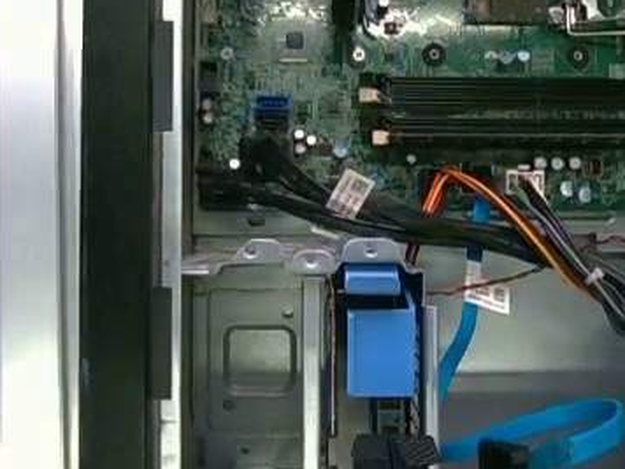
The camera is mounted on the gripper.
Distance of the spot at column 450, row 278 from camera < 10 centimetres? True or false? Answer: false
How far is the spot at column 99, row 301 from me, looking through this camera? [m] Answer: About 0.195 metres.
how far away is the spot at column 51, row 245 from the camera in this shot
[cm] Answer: Close to 37.2 centimetres.
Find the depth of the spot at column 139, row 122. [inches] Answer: It's about 7.6 inches away.
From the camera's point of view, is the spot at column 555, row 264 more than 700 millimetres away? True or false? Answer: false
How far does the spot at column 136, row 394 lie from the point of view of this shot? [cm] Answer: I'd estimate 19.6 centimetres.
